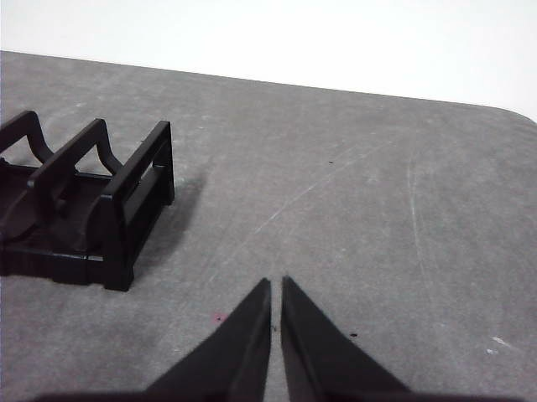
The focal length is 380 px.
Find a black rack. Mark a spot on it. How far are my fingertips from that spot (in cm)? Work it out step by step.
Where the fingertips would meet: at (278, 290), depth ≈ 12.3 cm
Black rack: at (53, 215), depth ≈ 24.5 cm
Forward = object depth − fingertip depth = 24.5 − 12.3 = 12.2 cm
Right of the fingertips ≈ -14.4 cm
Down from the fingertips ≈ -1.9 cm
Straight-line distance = √(forward² + right² + down²) = √(12.2² + (-14.4)² + (-1.9)²) = 19.0 cm
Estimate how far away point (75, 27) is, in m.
0.659
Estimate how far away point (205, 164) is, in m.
0.422
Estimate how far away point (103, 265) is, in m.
0.253
